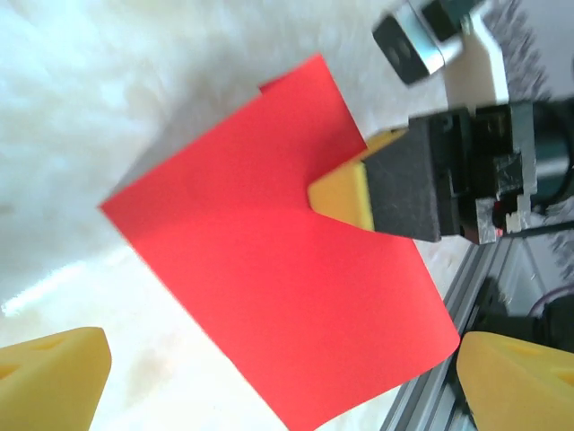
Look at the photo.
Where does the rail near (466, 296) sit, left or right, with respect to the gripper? Right
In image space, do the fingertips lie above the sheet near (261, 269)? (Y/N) N
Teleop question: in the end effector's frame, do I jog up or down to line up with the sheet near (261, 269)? Down
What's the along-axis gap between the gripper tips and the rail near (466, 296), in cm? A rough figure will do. 29 centimetres
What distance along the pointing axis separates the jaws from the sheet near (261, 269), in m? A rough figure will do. 0.09 metres
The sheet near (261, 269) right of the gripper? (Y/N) N
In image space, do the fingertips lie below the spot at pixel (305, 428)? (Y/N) N
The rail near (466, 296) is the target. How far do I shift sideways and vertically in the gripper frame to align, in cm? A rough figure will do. 23 centimetres to the right, then 21 centimetres down
